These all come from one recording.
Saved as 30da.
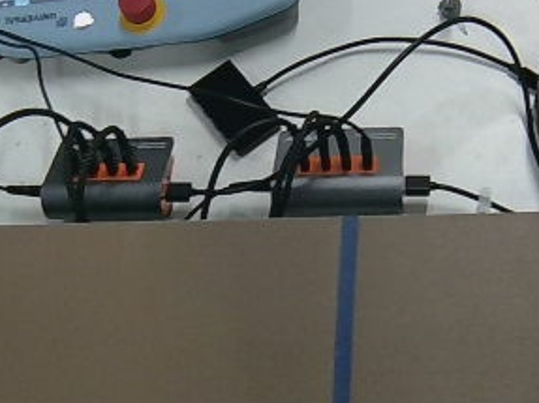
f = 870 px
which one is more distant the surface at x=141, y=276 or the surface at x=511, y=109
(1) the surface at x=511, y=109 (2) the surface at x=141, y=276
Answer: 1
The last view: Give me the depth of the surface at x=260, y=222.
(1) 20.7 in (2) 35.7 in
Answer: 1
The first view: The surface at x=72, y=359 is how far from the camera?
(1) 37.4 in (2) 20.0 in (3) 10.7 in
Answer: 2
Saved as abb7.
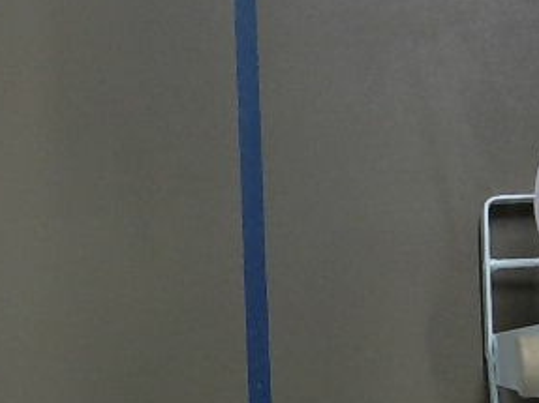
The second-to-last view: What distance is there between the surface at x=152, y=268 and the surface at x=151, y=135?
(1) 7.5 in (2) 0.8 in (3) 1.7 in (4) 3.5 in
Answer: 1
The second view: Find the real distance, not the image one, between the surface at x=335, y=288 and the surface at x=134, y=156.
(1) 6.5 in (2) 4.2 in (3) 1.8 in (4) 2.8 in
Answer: 2
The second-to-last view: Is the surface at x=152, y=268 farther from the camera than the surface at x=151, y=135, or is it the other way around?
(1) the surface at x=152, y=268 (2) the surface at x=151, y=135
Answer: 2
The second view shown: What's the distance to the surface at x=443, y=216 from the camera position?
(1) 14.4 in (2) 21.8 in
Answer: 1
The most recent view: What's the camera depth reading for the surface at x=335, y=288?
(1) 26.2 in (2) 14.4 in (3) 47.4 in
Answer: 2
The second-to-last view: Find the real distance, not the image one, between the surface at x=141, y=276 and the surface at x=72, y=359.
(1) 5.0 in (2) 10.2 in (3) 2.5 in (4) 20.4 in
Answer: 3
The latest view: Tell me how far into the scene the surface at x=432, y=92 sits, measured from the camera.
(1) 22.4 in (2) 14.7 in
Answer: 2
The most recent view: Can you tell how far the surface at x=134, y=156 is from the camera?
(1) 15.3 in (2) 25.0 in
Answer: 1
